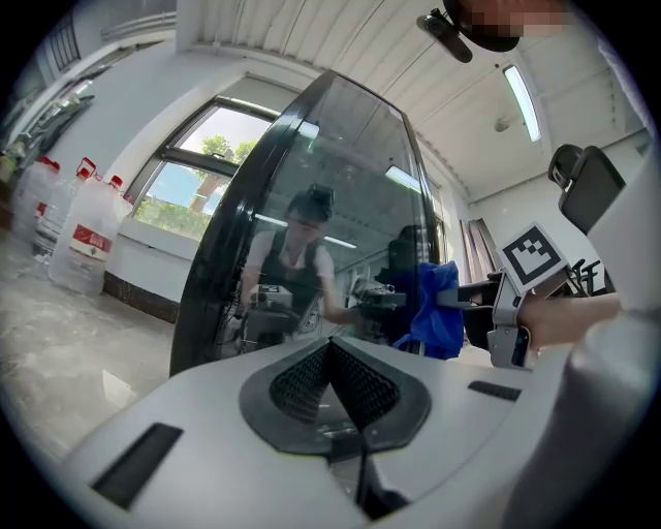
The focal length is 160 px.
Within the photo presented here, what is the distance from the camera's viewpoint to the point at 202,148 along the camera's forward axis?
938 mm

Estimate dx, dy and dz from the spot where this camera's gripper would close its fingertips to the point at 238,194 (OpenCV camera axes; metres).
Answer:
(-0.114, -0.133, 0.051)

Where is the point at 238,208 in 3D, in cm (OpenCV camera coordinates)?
(-10.5, -6.2, 16.2)

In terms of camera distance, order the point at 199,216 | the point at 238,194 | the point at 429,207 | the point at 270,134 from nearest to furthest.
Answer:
the point at 238,194 → the point at 270,134 → the point at 429,207 → the point at 199,216

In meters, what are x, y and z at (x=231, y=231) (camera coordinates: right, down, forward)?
(-0.108, -0.034, 0.158)

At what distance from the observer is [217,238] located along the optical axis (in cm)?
14.5

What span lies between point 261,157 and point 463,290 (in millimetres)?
330

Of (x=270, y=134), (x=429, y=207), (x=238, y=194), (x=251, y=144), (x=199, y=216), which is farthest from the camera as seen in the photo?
(x=251, y=144)

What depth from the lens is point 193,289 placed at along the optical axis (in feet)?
0.422

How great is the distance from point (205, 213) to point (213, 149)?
62.1cm

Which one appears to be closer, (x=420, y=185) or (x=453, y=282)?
(x=453, y=282)

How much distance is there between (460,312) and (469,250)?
2560mm

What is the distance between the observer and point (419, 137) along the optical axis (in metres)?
1.900

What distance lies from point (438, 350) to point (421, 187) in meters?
0.364

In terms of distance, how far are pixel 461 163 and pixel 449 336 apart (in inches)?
141.55

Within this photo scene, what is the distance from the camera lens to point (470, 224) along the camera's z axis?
6.449 feet

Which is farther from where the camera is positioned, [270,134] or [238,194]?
[270,134]

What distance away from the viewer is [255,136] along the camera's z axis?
3.787 ft

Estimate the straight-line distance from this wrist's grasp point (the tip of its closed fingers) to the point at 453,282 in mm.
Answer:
222

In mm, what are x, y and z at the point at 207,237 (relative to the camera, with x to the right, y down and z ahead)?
(-128, -26, 139)

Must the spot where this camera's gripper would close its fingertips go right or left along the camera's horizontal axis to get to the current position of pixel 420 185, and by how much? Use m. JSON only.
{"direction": "right", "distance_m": 0.228}

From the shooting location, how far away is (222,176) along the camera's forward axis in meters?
1.007

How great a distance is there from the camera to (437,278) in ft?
0.704

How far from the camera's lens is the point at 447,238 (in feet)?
7.089
